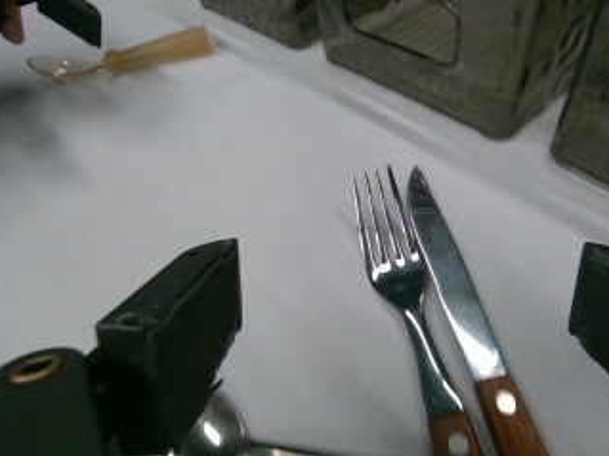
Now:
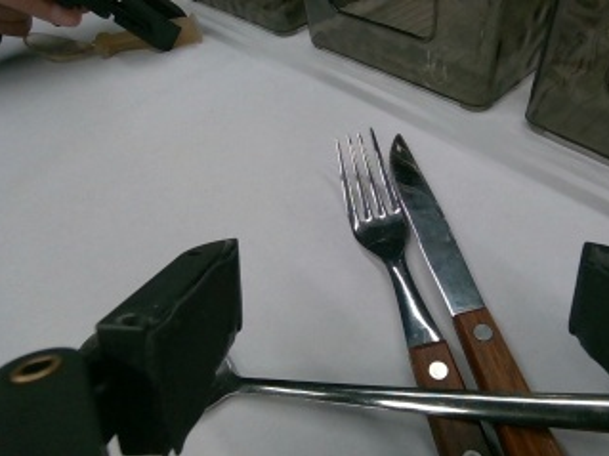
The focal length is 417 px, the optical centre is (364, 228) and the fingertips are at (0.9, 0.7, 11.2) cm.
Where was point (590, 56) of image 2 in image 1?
out of view
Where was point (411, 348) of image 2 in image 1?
[430, 417]
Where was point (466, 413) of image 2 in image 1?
out of view
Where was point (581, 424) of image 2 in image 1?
out of view
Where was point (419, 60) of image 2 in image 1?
[438, 83]
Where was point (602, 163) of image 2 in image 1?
out of view
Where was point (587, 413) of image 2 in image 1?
out of view
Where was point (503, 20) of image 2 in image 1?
[530, 50]
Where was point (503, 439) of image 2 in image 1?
out of view
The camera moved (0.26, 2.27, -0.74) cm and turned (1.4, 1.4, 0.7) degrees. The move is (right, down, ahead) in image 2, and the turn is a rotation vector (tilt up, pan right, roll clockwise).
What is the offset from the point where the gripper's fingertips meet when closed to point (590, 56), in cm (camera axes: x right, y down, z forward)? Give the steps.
Match in image 1: out of view, so can't triangulate
Depth by eye ~ 17.1 cm
Right of the camera ~ 9.4 cm
Down from the camera ~ -7.2 cm
Offset = (right, down, depth) - fingertips = (9.4, -7.2, 17.1) - (0.9, 0.7, 11.2) = (8.5, -7.9, 5.9) cm
Would closing now pinch that exact spot? no
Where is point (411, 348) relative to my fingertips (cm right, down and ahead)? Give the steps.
Match in image 1: (430, 417)
Lens distortion: small
Corrected for the turn = (430, 417) rotated by (-1.4, -1.4, -0.7) degrees = (423, 428)
Disparity in y = 428 - 348 = 80 px
Pixels from centre = 428 - 228 = 200 px
Depth = (focal length * move down - pixels from centre * move ahead) / disparity = (417 * 2.27 - 200 * (-0.74)) / 80 = (946.59 - (-148)) / 80 = 1094.59 / 80 = 13.7 cm
Right of the camera = (x - centre x) * depth / focal length = (411 - 364) * 13.7 / 417 = 1.5 cm
Down from the camera = (y - centre y) * depth / focal length = (348 - 228) * 13.7 / 417 = 3.9 cm
Offset = (right, down, depth) - fingertips = (1.5, 3.9, 13.7) - (0.9, 0.7, 11.2) = (0.6, 3.2, 2.5) cm
Would closing now pinch that exact spot? no
